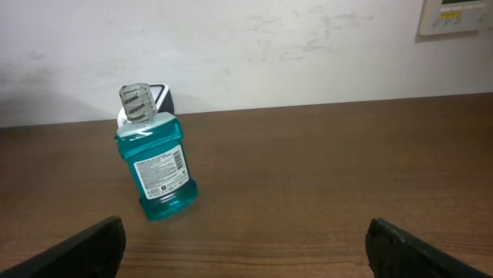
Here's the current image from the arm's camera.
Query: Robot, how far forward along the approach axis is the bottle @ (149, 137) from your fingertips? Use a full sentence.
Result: Depth-wise, along the approach, the bottle @ (149, 137) lies in front of the fingers by 7.2in.
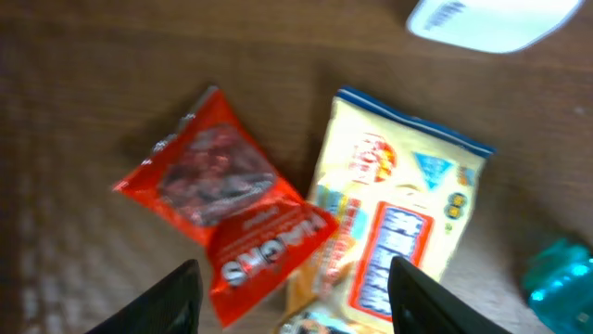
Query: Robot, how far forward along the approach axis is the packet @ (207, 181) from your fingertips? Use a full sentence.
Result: Depth-wise, along the approach, the packet @ (207, 181) lies in front of the fingers by 5.2in.
